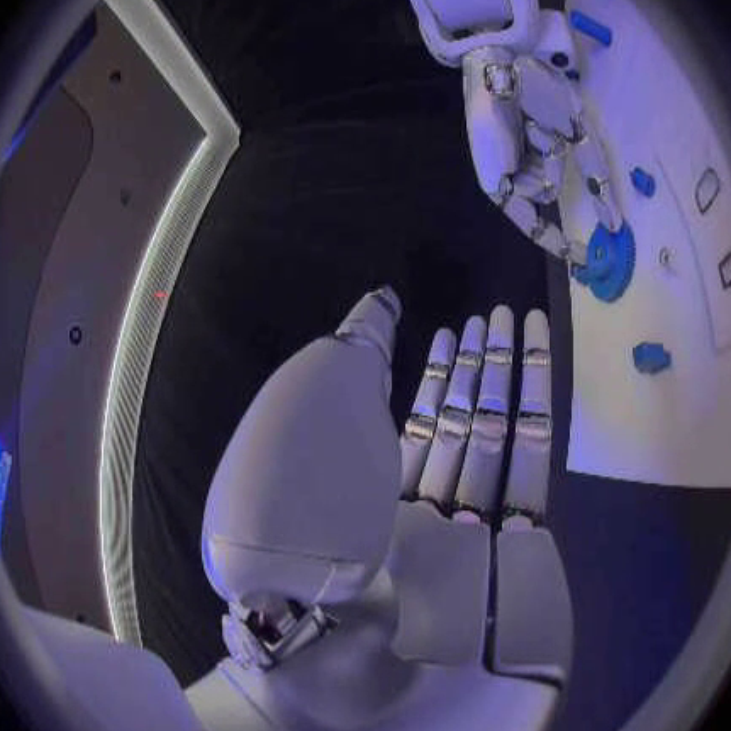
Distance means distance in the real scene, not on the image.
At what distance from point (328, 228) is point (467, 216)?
18.11 inches

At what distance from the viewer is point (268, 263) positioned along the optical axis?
30.38 inches

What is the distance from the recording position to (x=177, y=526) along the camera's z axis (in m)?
0.65

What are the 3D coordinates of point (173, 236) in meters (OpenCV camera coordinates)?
(-1.021, -0.547, 0.911)

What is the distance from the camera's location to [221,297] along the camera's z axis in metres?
0.80

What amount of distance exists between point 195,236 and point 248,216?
0.40 m

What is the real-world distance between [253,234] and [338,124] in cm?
60.9

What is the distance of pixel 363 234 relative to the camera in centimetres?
70.0

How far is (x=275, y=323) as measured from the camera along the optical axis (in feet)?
2.31

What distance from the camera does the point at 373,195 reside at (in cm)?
72.8

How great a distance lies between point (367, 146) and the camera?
804 mm

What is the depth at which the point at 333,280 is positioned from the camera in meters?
0.69

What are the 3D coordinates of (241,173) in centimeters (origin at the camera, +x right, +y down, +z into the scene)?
(-68.6, -84.6, 100.8)

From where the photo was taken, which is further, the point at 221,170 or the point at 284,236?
the point at 221,170

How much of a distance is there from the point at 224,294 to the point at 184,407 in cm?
39.3

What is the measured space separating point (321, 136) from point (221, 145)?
0.75 meters

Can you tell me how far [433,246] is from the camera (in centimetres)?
62.7

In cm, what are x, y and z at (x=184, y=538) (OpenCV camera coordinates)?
(-69.4, 52.7, 62.7)

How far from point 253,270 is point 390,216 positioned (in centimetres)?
52.0

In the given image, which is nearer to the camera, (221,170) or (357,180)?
(357,180)
